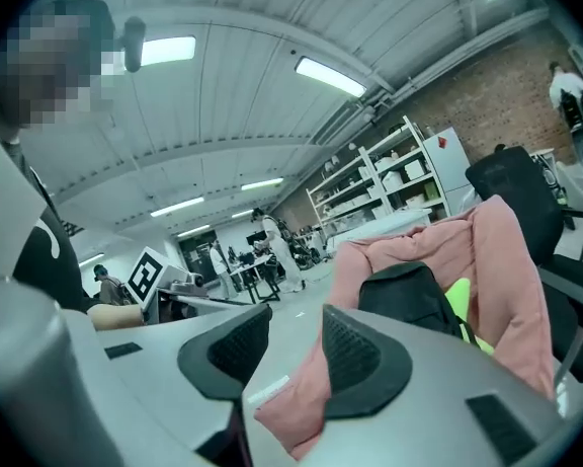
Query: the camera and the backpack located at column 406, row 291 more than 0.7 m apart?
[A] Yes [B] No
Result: [B] No
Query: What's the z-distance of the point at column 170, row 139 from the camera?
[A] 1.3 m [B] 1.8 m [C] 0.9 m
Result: [B] 1.8 m
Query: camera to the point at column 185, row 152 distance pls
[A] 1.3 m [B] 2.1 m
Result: [B] 2.1 m
